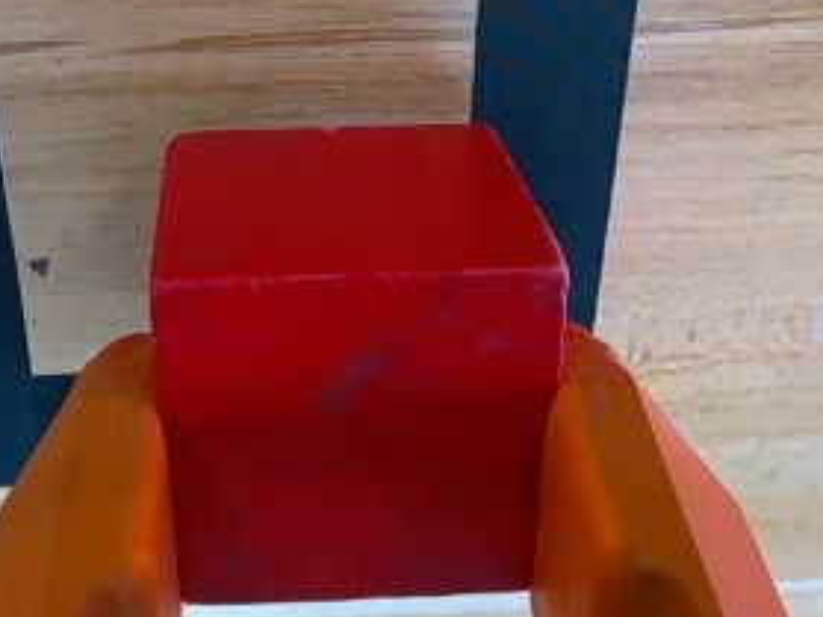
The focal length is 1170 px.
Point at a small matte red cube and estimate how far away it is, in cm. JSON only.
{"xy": [355, 281], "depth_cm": 10.8}
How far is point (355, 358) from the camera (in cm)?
11.2
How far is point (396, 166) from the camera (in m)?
0.13
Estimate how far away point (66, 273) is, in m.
0.16
